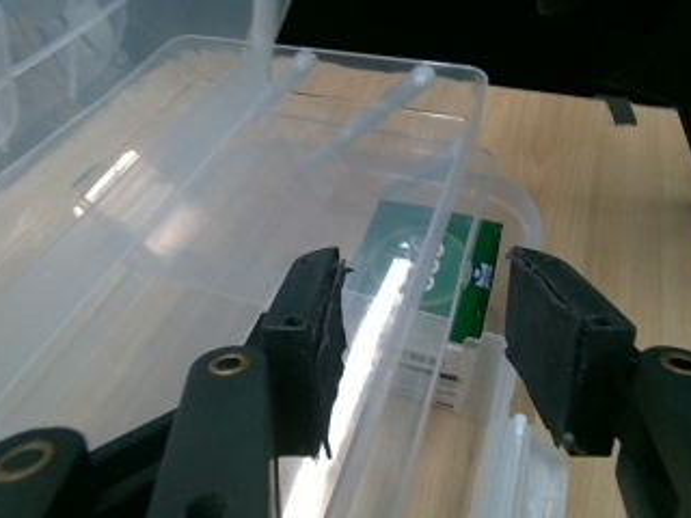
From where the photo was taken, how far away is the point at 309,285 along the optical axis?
8.8cm

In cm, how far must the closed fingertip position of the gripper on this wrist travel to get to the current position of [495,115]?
39.3

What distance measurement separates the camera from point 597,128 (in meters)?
0.424

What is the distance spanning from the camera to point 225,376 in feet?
0.222

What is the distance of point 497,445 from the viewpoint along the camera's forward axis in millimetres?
171

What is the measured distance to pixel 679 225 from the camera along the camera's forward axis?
341mm

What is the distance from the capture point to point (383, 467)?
261 millimetres

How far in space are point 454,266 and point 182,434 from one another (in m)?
0.207

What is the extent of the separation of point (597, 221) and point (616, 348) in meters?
0.328

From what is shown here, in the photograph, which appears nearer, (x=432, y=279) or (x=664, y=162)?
(x=432, y=279)

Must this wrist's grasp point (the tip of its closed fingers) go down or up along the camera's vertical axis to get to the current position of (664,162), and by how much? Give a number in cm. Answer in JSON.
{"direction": "up", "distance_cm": 9.0}

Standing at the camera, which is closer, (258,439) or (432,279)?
(258,439)

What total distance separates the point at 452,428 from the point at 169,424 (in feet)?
0.758

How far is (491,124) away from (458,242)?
23.7 cm

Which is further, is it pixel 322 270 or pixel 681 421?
pixel 322 270

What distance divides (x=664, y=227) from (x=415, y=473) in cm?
26.4

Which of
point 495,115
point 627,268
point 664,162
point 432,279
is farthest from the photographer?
point 495,115

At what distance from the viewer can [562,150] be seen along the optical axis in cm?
41.1

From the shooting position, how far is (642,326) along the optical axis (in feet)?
0.966

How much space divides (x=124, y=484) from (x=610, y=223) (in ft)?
1.230

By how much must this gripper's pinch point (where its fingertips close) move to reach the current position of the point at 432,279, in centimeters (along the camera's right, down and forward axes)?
(2.9, 0.4, 13.3)

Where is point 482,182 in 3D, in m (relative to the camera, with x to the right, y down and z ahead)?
(0.079, -0.044, 0.263)

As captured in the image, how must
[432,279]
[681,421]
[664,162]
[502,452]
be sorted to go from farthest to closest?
[664,162] → [432,279] → [502,452] → [681,421]

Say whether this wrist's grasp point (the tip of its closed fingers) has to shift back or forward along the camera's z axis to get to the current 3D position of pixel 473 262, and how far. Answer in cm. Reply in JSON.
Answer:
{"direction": "forward", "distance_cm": 13.8}

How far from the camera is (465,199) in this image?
272mm

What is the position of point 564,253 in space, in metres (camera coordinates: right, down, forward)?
(0.163, -0.004, 0.337)

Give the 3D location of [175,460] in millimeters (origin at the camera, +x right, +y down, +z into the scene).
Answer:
(-19, 23, 54)
